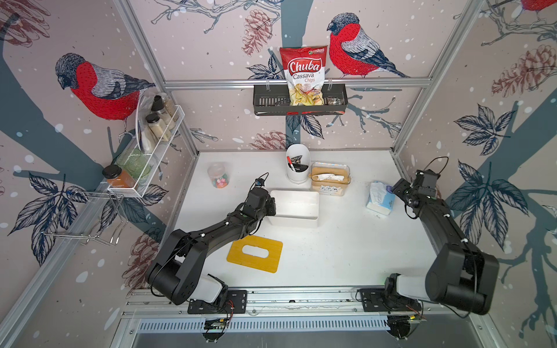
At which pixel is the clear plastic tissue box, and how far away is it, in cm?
(326, 179), 94.9 cm
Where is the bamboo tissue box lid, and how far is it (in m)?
(343, 171), 1.031 m
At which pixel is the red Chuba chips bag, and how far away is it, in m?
(305, 70), 0.818 m
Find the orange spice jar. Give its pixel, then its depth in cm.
(119, 178), 61.1 cm
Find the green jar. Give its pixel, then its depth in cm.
(135, 162), 68.8 cm
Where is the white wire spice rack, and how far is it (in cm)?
(158, 119), 77.0 cm
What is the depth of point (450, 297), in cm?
42.5
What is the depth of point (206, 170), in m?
1.026
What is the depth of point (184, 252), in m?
0.487
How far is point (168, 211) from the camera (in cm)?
102.0
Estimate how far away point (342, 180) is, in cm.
97.6
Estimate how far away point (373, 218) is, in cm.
96.4
